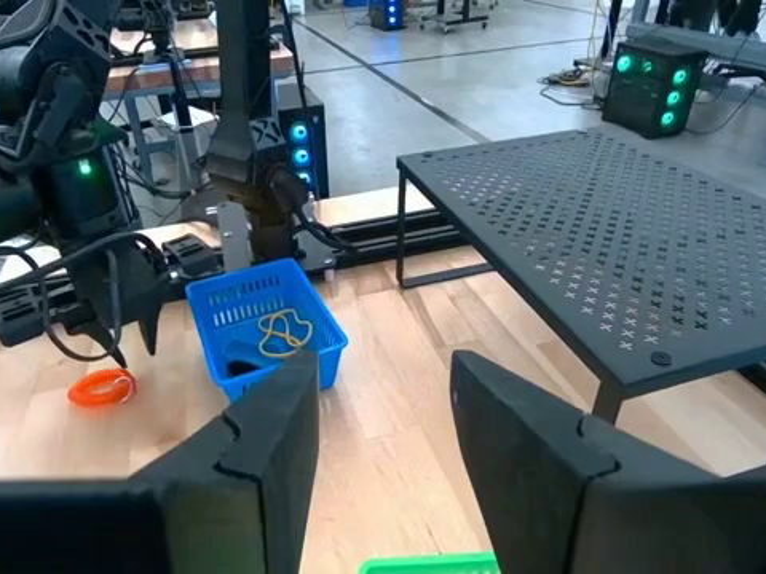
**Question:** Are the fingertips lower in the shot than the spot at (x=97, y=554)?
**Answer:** No

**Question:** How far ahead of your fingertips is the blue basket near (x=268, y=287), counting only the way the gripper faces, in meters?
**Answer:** 0.412 meters

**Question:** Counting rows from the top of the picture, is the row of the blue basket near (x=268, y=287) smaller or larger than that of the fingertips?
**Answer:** Smaller

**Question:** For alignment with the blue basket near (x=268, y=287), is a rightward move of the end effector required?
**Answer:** No

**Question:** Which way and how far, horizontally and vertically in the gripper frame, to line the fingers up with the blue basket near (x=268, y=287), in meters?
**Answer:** 0.089 meters to the left, then 0.140 meters down

